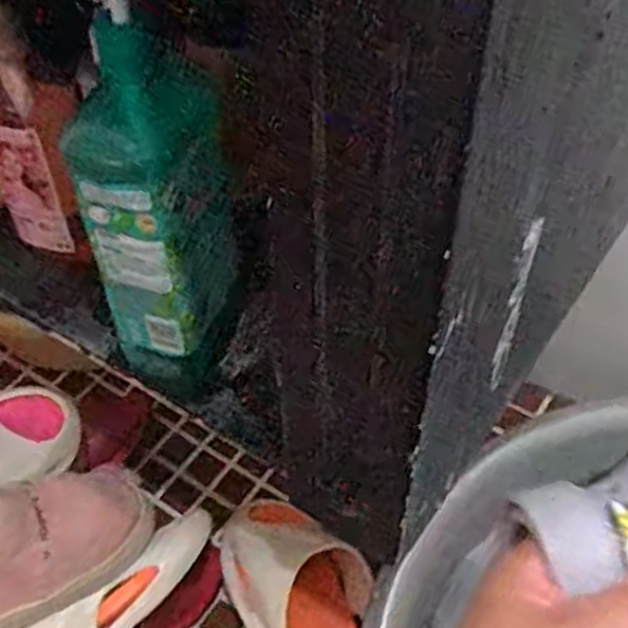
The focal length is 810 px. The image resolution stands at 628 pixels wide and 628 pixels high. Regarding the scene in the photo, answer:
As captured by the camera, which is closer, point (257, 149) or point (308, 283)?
point (257, 149)

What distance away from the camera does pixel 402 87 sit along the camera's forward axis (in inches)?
21.77

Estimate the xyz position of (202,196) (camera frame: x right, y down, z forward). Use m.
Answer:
(-0.067, -0.070, 0.480)

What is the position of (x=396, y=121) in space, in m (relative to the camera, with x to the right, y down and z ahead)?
(0.056, -0.132, 0.562)

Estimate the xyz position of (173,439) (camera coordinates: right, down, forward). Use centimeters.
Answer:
(-17.2, 15.4, 97.4)

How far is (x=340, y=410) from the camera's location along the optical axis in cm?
61.6

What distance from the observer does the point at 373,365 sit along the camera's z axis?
620 mm

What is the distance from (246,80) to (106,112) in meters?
0.088

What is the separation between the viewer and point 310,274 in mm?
569

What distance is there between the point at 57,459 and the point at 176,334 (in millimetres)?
278

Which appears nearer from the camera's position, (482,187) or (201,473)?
(482,187)

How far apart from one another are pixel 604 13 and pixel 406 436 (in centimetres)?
33.7

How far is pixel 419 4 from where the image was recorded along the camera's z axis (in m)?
0.535

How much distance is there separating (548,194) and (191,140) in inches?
12.06

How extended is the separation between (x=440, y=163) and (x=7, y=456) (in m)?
0.428

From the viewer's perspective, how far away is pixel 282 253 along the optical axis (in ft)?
1.798

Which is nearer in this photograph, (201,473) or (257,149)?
(257,149)

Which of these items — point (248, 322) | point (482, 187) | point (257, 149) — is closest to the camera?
point (257, 149)

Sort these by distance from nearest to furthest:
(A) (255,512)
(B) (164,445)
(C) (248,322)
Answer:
(C) (248,322), (A) (255,512), (B) (164,445)

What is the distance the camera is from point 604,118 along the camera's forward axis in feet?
2.030

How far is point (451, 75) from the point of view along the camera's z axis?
22.39 inches

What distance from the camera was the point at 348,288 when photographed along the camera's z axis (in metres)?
0.592

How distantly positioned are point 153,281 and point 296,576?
0.347m
